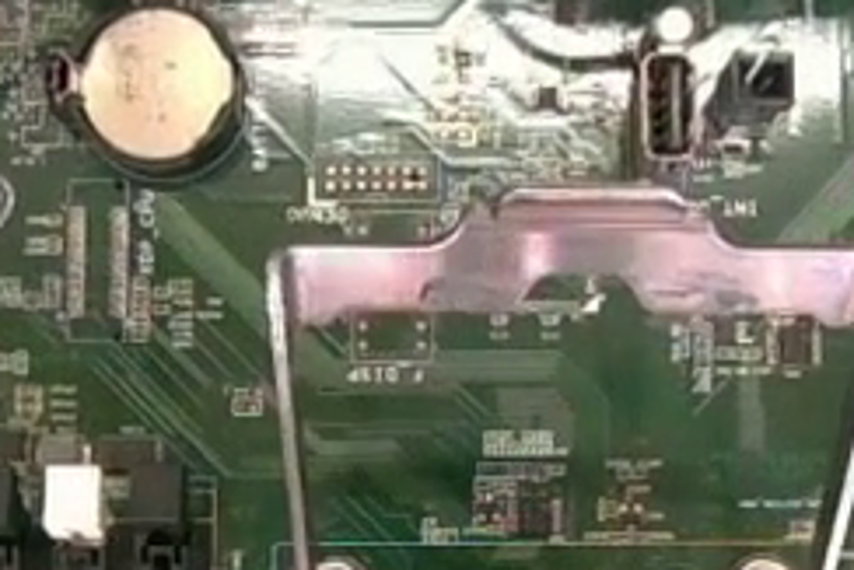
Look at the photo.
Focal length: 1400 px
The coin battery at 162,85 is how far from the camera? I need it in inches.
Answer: Around 7.0 in.
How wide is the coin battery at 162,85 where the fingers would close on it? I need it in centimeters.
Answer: Around 2.3 cm.
